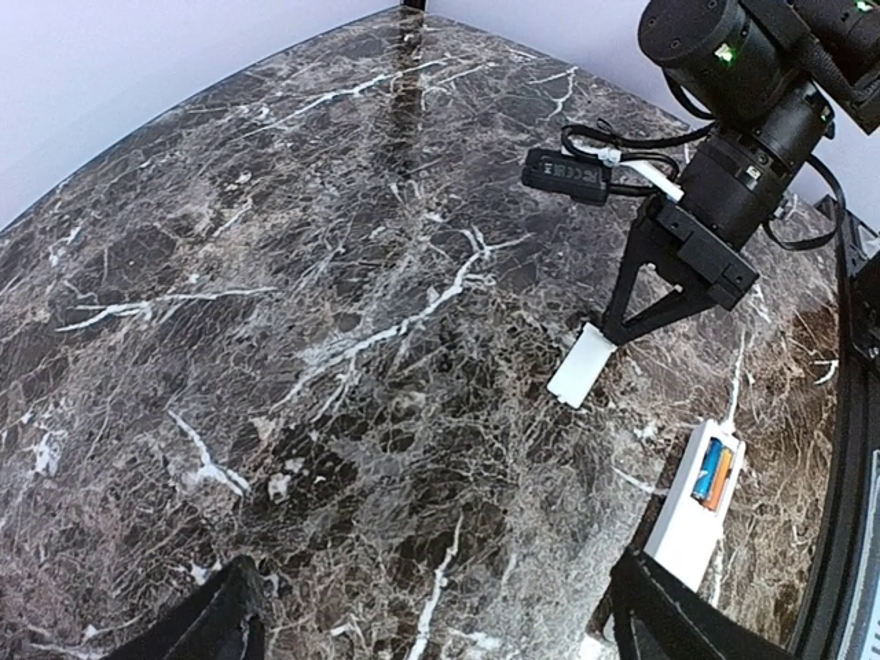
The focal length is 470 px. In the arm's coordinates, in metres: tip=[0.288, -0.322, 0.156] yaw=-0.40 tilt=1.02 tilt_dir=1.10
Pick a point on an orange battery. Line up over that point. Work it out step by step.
Orange battery: pixel (722, 475)
Spot straight below the gripper: (404, 600)
Error right in the image ≈ 0.190 m
Error up in the image ≈ 0.056 m
Image right, in the arm's axes = (cos(yaw), sin(yaw)) = (cos(-0.40), sin(-0.40)) = (0.921, -0.389)
Image up, in the arm's axes = (-sin(yaw), cos(yaw)) = (0.389, 0.921)
Move = error right × image right + error up × image up = 0.190 × (0.921, -0.389) + 0.056 × (0.389, 0.921) = (0.197, -0.022) m
Target = tip + move = (0.288, -0.322) + (0.197, -0.022) = (0.485, -0.344) m
Length of the move = √(0.197² + (-0.022)²) = 0.198 m
Already lined up (within 0.02 m)? 0.198 ≥ 0.02, so no
